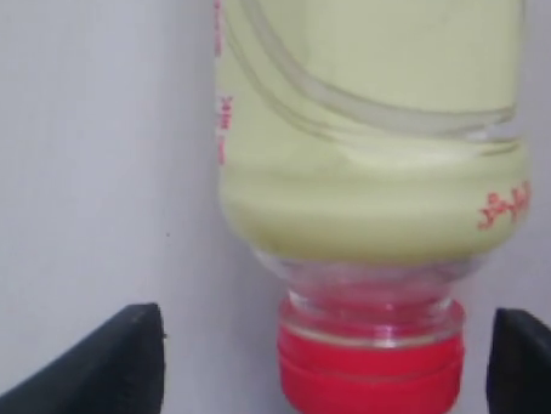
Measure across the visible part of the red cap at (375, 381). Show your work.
Real size ≈ 3.4 cm
Edge pixels: (281, 376), (459, 387)
Apparent size = √((459 − 281)² + (387 − 376)²) = 178 px
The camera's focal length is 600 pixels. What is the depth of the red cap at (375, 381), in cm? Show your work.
Depth = focal length × real size ÷ apparent size = 600 × 3.4 ÷ 178 = 11.5 cm
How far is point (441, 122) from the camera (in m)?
0.097
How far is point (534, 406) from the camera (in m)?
0.098
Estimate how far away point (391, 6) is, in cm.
9.4
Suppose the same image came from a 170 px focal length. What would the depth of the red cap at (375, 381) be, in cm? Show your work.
Depth = focal length × real size ÷ apparent size = 170 × 3.4 ÷ 178 = 3.2 cm
